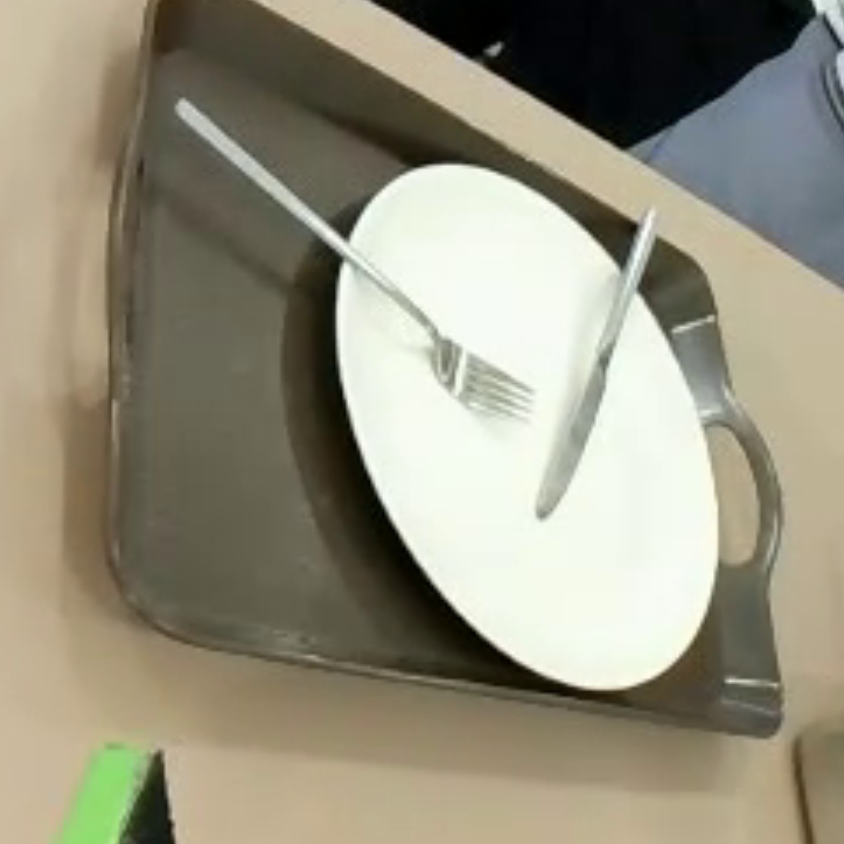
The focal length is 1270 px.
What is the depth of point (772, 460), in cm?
78.1
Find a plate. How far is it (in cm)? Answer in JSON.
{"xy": [530, 432], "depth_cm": 58.5}
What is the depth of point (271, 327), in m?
0.50
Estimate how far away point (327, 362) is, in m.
0.52
